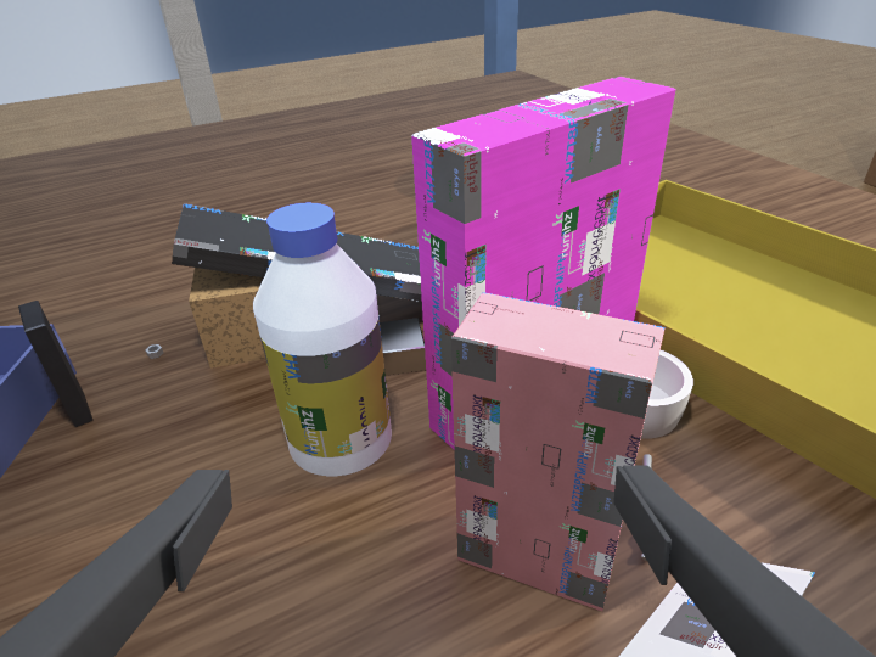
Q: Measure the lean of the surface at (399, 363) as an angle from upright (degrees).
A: 0
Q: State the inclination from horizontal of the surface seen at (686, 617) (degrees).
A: 35
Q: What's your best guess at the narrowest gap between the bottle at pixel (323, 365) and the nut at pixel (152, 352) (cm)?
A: 13.0
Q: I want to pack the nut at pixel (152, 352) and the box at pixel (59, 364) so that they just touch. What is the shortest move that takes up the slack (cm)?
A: 4.6
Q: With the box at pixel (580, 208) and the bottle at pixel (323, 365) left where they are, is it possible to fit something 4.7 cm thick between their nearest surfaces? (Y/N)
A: N
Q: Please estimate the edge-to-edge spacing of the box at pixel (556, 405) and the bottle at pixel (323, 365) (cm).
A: 6.6
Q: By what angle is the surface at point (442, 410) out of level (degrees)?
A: 90
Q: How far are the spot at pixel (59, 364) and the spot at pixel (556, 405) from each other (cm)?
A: 29.2
